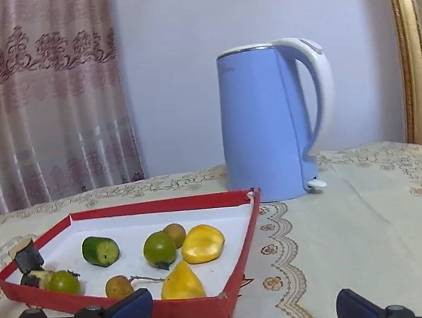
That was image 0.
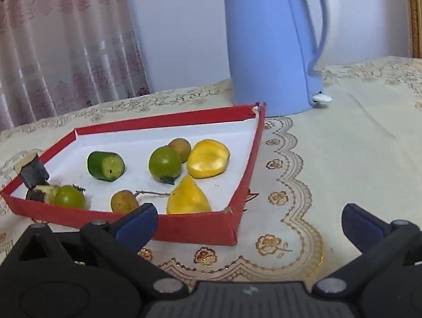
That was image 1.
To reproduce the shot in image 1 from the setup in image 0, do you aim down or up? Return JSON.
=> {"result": "down"}
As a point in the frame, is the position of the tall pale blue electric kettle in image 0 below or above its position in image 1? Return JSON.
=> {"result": "below"}
